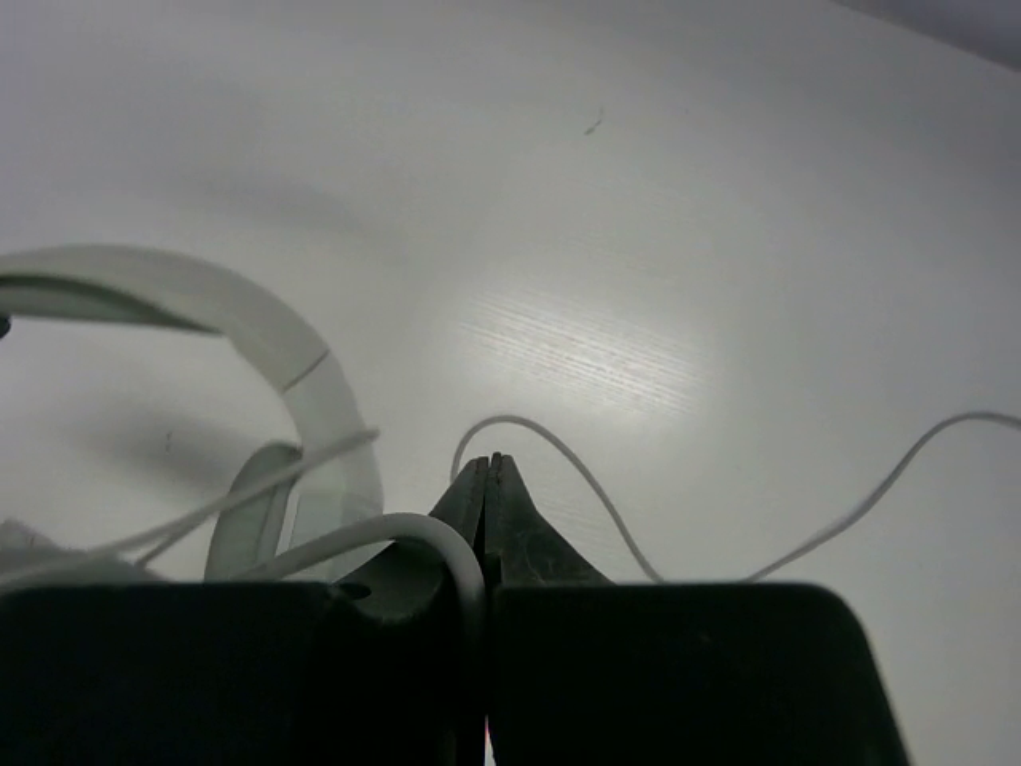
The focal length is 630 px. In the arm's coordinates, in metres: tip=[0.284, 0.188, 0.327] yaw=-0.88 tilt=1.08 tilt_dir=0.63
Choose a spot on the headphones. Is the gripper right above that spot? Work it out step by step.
Headphones: pixel (83, 283)
Where the gripper would land: (460, 500)
Error right in the image ≈ -0.121 m
Error up in the image ≈ 0.060 m
Image right, in the arm's axes = (cos(yaw), sin(yaw)) = (cos(-0.88), sin(-0.88)) = (0.637, -0.771)
Image up, in the arm's axes = (-sin(yaw), cos(yaw)) = (0.771, 0.637)
Move = error right × image right + error up × image up = -0.121 × (0.637, -0.771) + 0.060 × (0.771, 0.637) = (-0.031, 0.132) m
New position = tip + move = (0.284, 0.188) + (-0.031, 0.132) = (0.253, 0.320) m
Length of the move = √((-0.031)² + 0.132²) = 0.136 m
Lined up (within 0.02 m)? 0.136 ≥ 0.02, so no
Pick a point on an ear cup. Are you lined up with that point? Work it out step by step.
Ear cup: pixel (246, 535)
Where the gripper would land: (460, 500)
Error right in the image ≈ -0.081 m
Error up in the image ≈ -0.017 m
Image right, in the arm's axes = (cos(yaw), sin(yaw)) = (cos(-0.88), sin(-0.88)) = (0.637, -0.771)
Image up, in the arm's axes = (-sin(yaw), cos(yaw)) = (0.771, 0.637)
Move = error right × image right + error up × image up = -0.081 × (0.637, -0.771) + (-0.017) × (0.771, 0.637) = (-0.065, 0.052) m
New position = tip + move = (0.284, 0.188) + (-0.065, 0.052) = (0.219, 0.240) m
Length of the move = √((-0.065)² + 0.052²) = 0.083 m
Lined up (within 0.02 m)? 0.083 ≥ 0.02, so no
